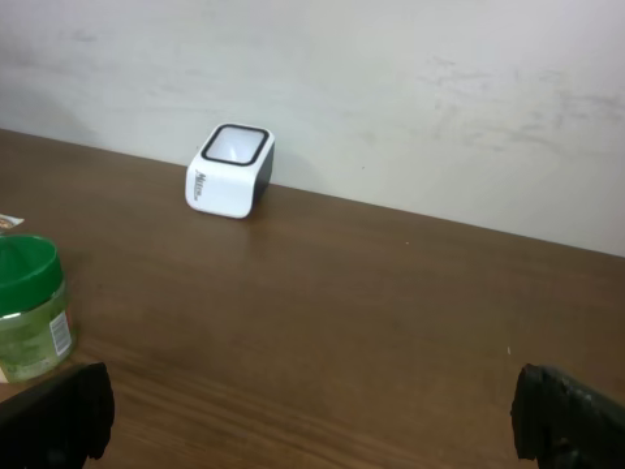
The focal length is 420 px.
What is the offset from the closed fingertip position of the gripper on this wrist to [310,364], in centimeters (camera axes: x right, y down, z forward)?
(0.0, 6.9, 24.4)

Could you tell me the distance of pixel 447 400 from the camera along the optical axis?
322mm

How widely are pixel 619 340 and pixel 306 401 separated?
1.064 feet

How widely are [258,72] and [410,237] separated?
313mm

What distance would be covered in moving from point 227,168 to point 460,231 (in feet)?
1.073

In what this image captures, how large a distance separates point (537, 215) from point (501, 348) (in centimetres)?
27.5

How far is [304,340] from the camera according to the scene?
1.189 feet

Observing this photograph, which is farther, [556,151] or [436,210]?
[436,210]

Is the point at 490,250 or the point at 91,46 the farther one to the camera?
the point at 91,46

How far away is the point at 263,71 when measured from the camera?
0.592 metres

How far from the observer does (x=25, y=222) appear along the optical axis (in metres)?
0.476

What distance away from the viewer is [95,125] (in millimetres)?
700

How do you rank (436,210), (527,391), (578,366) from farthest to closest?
(436,210) → (578,366) → (527,391)

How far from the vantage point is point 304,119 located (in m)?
0.607

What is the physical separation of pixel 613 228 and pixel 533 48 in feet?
0.862

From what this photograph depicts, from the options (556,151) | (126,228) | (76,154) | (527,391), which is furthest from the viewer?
(76,154)

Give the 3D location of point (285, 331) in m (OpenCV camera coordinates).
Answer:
(-0.023, 0.085, 0.370)

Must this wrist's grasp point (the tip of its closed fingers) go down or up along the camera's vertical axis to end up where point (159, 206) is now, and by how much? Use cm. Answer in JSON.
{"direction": "up", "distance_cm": 7.1}

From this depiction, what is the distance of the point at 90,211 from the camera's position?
51.6 centimetres

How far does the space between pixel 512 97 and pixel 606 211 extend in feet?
0.656

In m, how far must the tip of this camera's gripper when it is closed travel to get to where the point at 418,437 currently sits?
0.235

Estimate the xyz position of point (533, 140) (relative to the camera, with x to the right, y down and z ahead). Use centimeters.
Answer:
(28.4, -12.2, 54.4)

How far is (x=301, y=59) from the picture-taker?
1.878 ft

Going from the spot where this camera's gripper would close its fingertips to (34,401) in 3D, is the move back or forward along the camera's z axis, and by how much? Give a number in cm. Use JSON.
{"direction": "back", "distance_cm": 2.2}

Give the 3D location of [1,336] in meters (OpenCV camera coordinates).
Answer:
(-0.199, 0.066, 0.266)

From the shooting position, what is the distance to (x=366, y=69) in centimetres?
55.8
